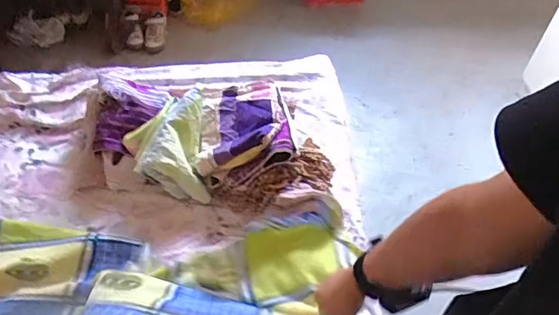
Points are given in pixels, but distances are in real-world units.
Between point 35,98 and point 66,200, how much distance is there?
294 mm

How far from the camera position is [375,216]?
1510 mm

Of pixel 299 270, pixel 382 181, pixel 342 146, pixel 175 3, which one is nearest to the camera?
pixel 299 270

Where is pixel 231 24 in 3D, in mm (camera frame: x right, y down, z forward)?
(-185, -514, 1867)

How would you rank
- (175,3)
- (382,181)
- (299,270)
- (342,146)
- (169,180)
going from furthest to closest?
(175,3) → (382,181) → (342,146) → (169,180) → (299,270)

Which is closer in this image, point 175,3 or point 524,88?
point 524,88

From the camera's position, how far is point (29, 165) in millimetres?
1109

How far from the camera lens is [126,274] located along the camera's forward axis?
0.905m

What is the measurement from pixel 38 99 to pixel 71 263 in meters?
0.455

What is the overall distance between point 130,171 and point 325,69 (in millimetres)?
526

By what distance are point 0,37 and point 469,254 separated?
192.5 centimetres

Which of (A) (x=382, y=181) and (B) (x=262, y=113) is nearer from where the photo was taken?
(B) (x=262, y=113)

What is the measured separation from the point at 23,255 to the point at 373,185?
0.987 metres

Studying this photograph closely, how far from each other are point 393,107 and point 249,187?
74.7 centimetres

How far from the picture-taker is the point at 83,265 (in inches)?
37.48

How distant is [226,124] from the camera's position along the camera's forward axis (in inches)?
41.77

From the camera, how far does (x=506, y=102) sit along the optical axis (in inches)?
63.15

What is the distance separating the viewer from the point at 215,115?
1.086 m

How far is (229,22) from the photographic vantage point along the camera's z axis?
1.868 metres

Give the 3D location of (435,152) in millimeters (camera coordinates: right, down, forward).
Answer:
(498, -16, 1538)

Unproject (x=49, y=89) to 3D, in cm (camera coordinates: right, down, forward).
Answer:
(-57.2, -17.0, 119.9)

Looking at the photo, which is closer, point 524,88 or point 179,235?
point 179,235

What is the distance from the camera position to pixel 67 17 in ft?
6.013
